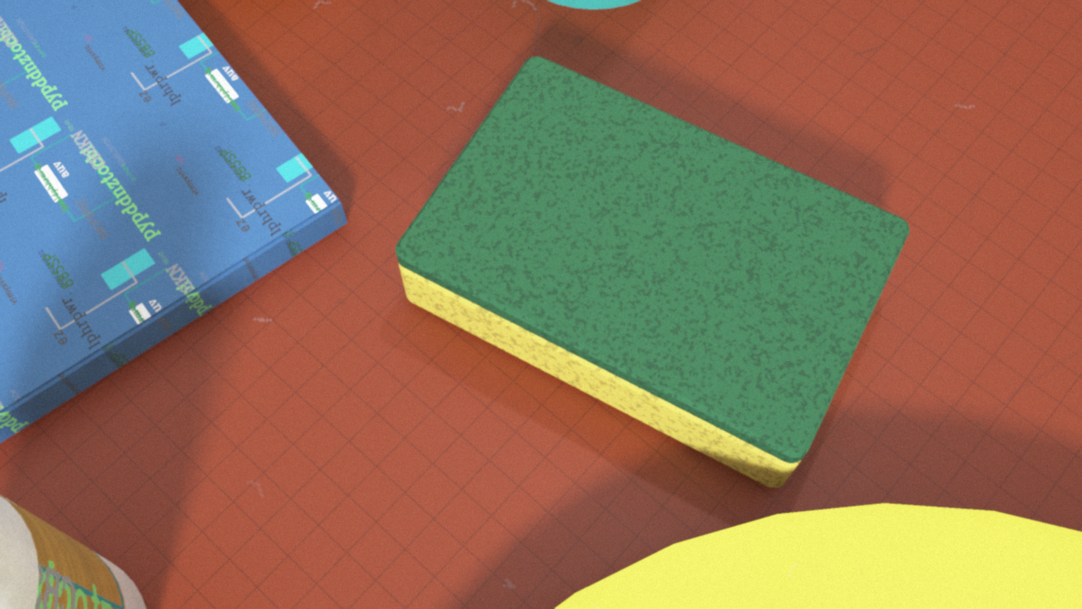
required jaw opening for the sponge = 0.07 meters
the sponge overall length = 0.10 meters
the sponge distance to camera = 0.24 meters
